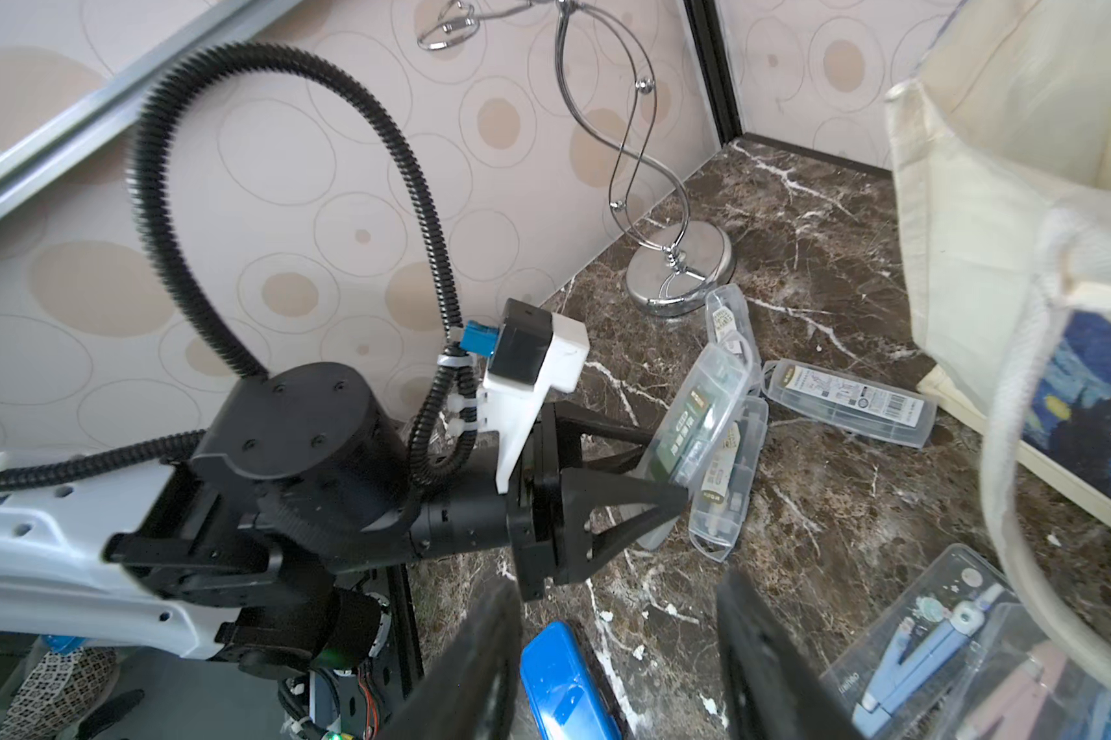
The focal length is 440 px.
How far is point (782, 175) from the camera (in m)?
0.599
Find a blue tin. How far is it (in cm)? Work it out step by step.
Position in the image: (568, 690)
Edge pixels: (530, 707), (593, 678)
Span in pixels = √((593 - 530)² + (707 - 678)²) = 69 px
Physical span ≈ 5.5 cm
Depth = focal length × physical span / span in pixels = 440 × 5.5 / 69 = 35.1 cm
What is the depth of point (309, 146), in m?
0.488
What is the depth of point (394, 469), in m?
0.214
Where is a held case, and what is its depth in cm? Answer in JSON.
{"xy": [703, 414], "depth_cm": 25.5}
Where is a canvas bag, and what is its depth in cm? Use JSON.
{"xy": [1073, 131], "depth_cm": 22.4}
